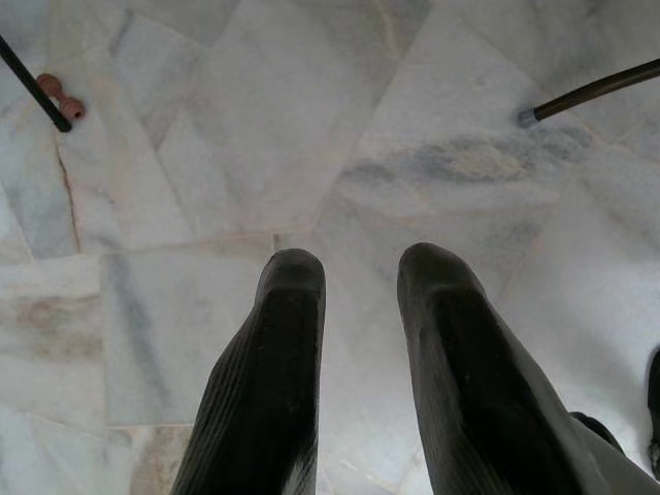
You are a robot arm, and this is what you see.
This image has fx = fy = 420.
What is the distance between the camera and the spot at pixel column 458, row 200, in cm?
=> 64.7 centimetres
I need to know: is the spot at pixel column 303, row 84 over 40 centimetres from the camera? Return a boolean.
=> true
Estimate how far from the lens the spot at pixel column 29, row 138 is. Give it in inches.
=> 32.6 inches
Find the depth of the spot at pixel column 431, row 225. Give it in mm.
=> 651 millimetres
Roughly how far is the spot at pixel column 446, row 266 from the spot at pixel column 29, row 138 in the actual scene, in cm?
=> 99.9 centimetres
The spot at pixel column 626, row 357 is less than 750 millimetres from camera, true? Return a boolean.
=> true
